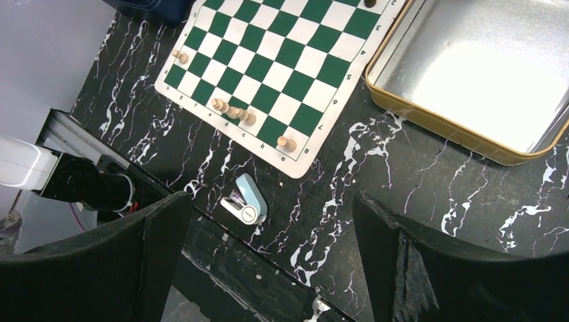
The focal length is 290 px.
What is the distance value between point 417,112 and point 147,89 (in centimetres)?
45.7

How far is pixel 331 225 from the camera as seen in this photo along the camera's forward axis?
1.199 feet

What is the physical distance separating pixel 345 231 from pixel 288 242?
77mm

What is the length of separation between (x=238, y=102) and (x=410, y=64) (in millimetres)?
244

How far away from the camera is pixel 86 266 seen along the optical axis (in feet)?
0.230

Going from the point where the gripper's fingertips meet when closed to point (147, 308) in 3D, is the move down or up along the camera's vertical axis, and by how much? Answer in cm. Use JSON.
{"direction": "down", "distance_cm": 3.4}

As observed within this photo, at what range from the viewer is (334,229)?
36.3 cm

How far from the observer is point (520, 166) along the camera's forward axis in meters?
0.296

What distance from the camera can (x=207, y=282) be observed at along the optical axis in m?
0.424

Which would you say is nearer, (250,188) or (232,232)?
(250,188)

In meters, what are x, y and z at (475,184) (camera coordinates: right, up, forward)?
(0.205, -0.022, 0.310)

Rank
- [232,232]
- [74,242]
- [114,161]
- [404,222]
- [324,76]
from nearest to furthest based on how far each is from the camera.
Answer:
[74,242] < [404,222] < [324,76] < [232,232] < [114,161]

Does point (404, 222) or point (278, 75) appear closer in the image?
point (404, 222)

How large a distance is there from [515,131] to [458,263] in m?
0.319

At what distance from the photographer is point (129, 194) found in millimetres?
482

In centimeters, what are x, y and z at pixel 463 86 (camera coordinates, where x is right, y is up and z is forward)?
(20.1, 8.7, 32.5)

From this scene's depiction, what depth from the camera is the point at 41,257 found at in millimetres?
62

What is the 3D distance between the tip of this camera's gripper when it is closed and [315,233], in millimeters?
238

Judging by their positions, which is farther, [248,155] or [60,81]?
[60,81]

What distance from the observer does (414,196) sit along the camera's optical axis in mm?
332

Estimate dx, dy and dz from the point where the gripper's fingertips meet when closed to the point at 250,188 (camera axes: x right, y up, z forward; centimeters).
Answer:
(-3.8, -1.6, 24.1)

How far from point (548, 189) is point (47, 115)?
2.833ft

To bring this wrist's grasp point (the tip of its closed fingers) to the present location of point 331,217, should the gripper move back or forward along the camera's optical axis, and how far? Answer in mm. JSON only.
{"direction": "forward", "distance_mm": 217}

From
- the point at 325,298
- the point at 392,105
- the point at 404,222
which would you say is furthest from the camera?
the point at 325,298

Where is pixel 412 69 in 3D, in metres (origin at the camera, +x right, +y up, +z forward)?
(0.154, 0.115, 0.350)

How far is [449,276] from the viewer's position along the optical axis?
6.4 centimetres

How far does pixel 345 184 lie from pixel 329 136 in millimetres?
67
